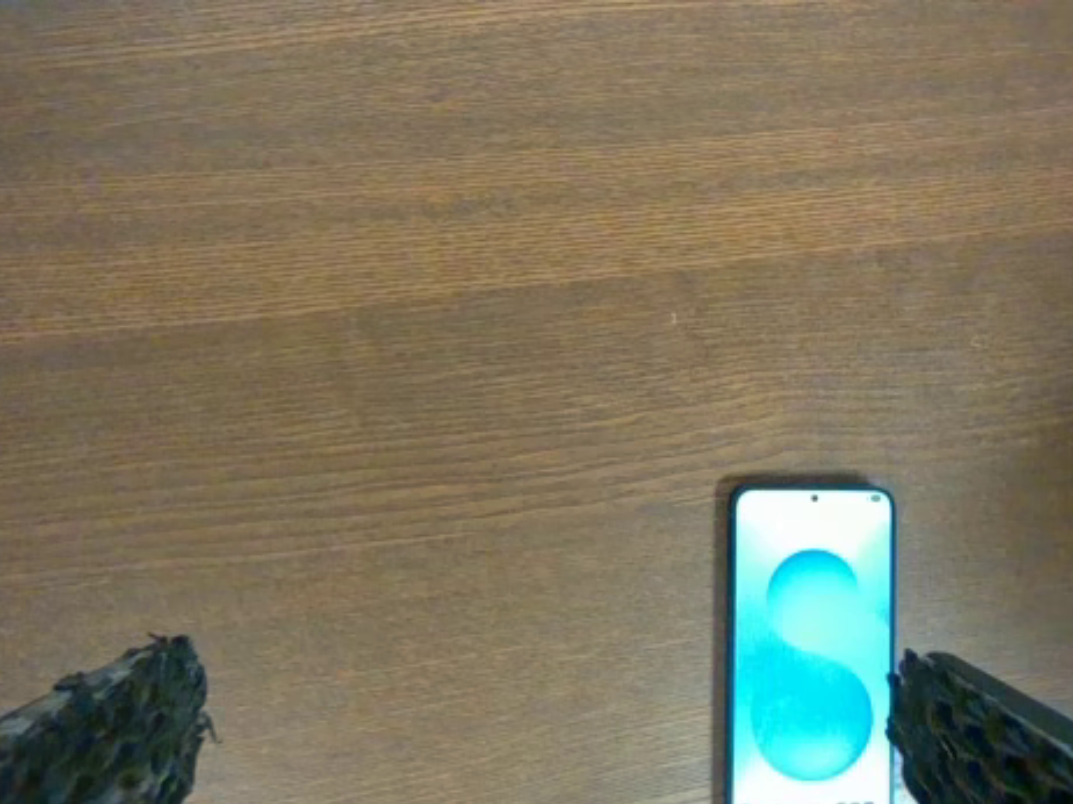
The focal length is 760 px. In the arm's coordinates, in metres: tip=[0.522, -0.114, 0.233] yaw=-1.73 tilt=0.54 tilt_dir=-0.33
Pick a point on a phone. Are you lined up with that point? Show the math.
Phone: pixel (809, 533)
Where the gripper would land: (504, 535)
Offset right in the image: about 0.138 m
Offset up in the image: about 0.001 m
Image right, in the arm's axes = (cos(yaw), sin(yaw)) = (cos(-1.73), sin(-1.73)) = (-0.159, -0.987)
Image up, in the arm's axes = (-sin(yaw), cos(yaw)) = (0.987, -0.159)
Move = offset right * image right + offset up * image up = 0.138 * (-0.159, -0.987) + 0.001 * (0.987, -0.159) = (-0.021, -0.136) m
New position = tip + move = (0.522, -0.114) + (-0.021, -0.136) = (0.501, -0.250) m
Distance to move = sqrt((-0.021)^2 + (-0.136)^2) = 0.138 m
Lined up (within 0.02 m)? 0.138 >= 0.02, so no
